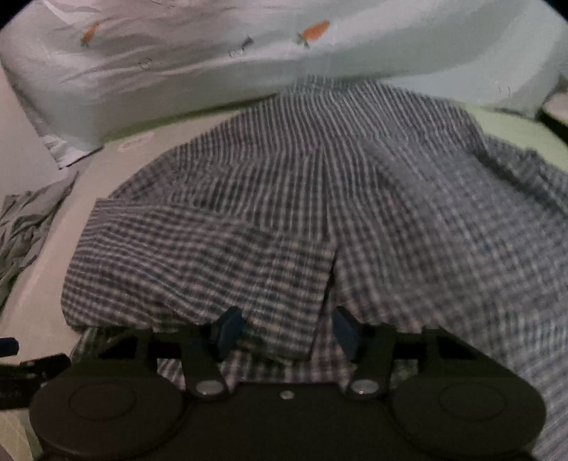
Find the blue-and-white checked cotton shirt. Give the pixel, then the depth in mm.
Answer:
(284,213), 237 mm

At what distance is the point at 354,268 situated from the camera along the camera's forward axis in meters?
0.183

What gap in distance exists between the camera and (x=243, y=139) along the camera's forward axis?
0.333 meters

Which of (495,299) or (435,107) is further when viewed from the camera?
(435,107)

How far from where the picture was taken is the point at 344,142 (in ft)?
0.949

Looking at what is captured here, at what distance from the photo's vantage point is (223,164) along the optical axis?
298mm

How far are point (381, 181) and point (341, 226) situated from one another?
2.94 inches

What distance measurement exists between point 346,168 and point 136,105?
0.488m

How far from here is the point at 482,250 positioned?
18.5 centimetres

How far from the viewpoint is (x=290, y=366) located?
0.152m

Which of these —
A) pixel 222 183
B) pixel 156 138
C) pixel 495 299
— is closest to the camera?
pixel 495 299

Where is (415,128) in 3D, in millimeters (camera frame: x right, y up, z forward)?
(167, 162, 306)

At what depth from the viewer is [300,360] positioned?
0.499 ft

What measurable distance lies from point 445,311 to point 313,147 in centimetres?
22.1

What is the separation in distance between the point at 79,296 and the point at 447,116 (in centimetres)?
49.2

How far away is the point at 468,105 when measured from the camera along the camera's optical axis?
42.0 cm

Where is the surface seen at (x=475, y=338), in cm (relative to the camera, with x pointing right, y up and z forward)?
(12.1, -6.0, 13.8)

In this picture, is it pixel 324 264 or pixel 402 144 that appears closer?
pixel 324 264
